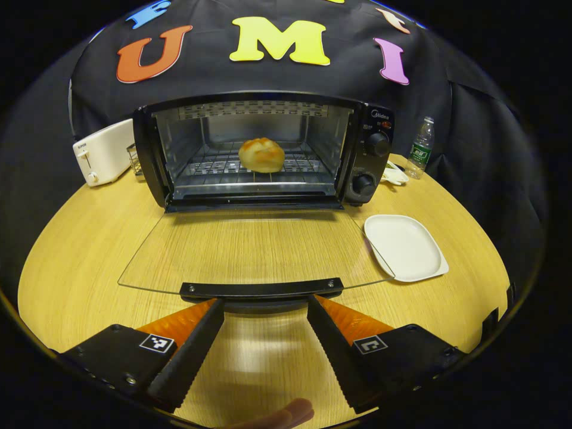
Out of the golden bread roll seen at 261,154 and the black electric oven seen at 367,155, closest to the camera is the black electric oven.
distance from the black electric oven seen at 367,155 to the golden bread roll seen at 261,154 is roughly 141 millimeters
The physical width of the golden bread roll seen at 261,154 comes out to 65 millimeters.
The empty white plate seen at 406,246 has a depth from the camera of 223 millimeters.
